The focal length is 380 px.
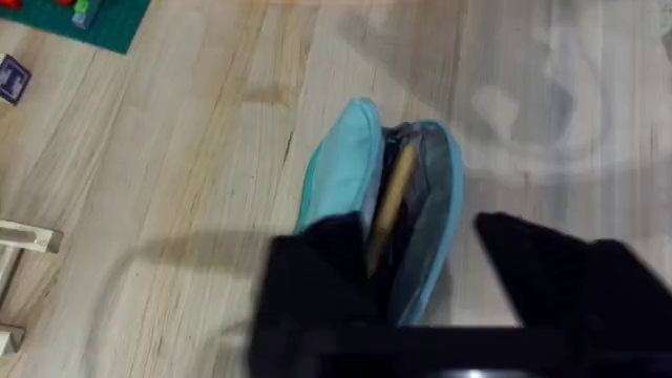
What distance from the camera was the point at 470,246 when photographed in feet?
1.042

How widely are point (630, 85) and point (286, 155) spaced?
0.346 m

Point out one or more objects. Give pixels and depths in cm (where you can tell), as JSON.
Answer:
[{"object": "yellowish-tan pen", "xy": [391, 205]}, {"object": "bag", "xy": [341, 172], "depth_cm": 23.4}]

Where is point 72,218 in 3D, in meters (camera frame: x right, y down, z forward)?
(-0.192, 0.019, 0.282)

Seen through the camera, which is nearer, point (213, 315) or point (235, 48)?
point (213, 315)

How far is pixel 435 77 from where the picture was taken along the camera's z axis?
1.147 feet

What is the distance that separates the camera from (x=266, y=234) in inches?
11.70

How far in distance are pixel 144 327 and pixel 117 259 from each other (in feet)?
0.173

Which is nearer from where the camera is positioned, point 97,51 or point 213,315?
point 213,315

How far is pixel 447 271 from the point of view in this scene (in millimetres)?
310

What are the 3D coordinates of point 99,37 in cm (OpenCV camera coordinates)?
(-19.2, -12.8, 31.4)

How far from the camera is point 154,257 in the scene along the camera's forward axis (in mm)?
283

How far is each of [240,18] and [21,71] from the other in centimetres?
17.4

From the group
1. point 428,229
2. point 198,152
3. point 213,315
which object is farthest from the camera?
point 198,152

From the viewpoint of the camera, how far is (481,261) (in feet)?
1.034

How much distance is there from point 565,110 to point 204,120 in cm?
32.8

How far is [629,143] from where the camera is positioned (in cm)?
36.1

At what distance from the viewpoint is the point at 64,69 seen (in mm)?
306
